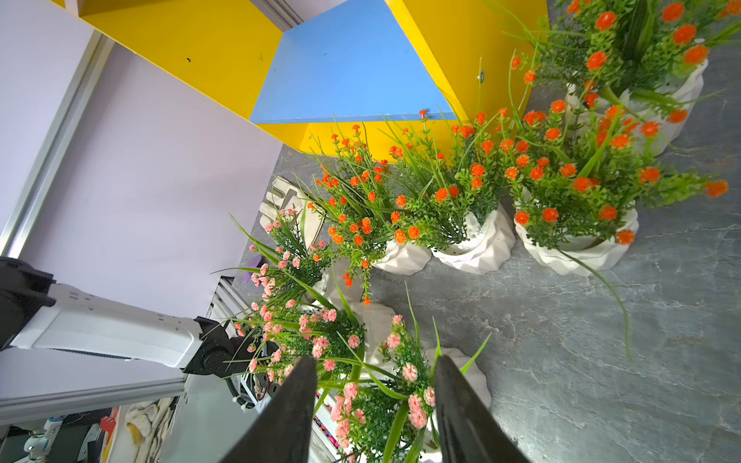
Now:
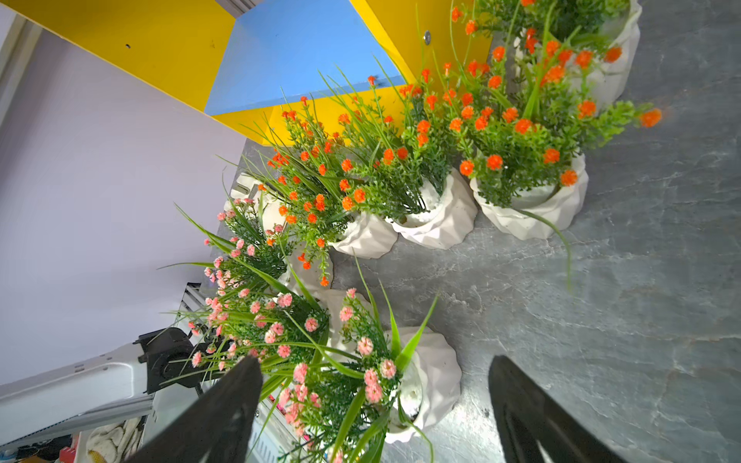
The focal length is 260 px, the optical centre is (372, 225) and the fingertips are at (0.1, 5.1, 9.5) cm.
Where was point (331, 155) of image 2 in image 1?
[381, 184]
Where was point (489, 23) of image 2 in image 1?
[548, 72]
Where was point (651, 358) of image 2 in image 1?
[695, 411]
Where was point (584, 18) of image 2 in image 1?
[648, 75]
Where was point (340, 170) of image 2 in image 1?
[390, 200]
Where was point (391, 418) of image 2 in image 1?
[427, 439]
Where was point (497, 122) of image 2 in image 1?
[552, 173]
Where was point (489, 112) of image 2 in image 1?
[545, 162]
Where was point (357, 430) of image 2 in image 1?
[396, 448]
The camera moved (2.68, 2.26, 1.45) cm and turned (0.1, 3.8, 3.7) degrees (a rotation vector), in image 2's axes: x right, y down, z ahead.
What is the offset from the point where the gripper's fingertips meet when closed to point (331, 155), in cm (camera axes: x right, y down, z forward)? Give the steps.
Match in image 1: (381, 184)
Lens distortion: small
Corrected for the turn = (381, 184) rotated by (-0.1, -3.8, -3.7) degrees = (361, 185)
Disparity in x = 361 − 331 = 30 px
Pixels from centre = 361 − 372 = -11 px
Depth = (focal length × move right − pixels from centre × move ahead) ÷ disparity = (260 × 2.68 − (-11) × 1.45) ÷ 30 = (696.8 − (-15.95)) ÷ 30 = 712.75 ÷ 30 = 23.8 cm
Right of the camera ≈ -3.7 cm
Down from the camera ≈ -5.9 cm
From the fingertips = (right, down, depth) − fingertips = (-3.7, -5.9, 23.8) − (0.1, 5.1, 9.5) = (-3.8, -11.0, 14.3) cm
Between the fingers? no
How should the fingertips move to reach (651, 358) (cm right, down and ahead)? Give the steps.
Match in image 1: (695, 411)
Lens distortion: small, but non-square pixels can throw off triangulation
Depth ≈ 20.4 cm
Right of the camera ≈ 22.0 cm
Down from the camera ≈ 9.8 cm
From the fingertips = (right, down, depth) − fingertips = (22.0, 9.8, 20.4) − (0.1, 5.1, 9.5) = (21.9, 4.7, 10.9) cm
Between the fingers? no
